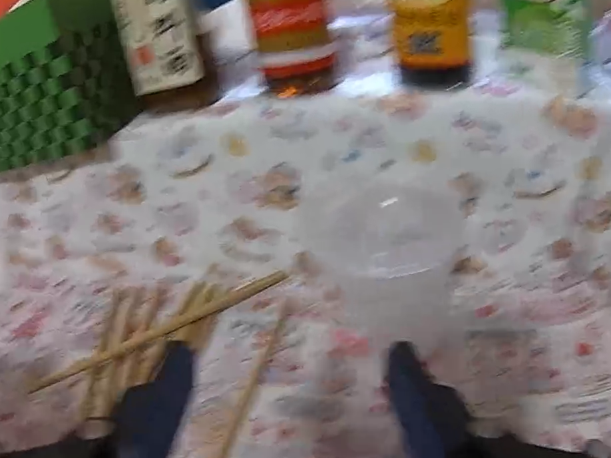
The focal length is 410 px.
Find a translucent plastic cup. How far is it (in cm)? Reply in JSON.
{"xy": [384, 240], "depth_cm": 20.9}
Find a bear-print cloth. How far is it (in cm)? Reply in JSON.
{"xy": [599, 212], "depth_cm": 25.6}
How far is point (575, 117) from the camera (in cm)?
22.1
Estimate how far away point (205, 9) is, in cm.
28.7
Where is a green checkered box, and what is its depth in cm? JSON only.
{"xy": [39, 86], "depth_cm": 25.5}
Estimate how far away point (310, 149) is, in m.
0.280
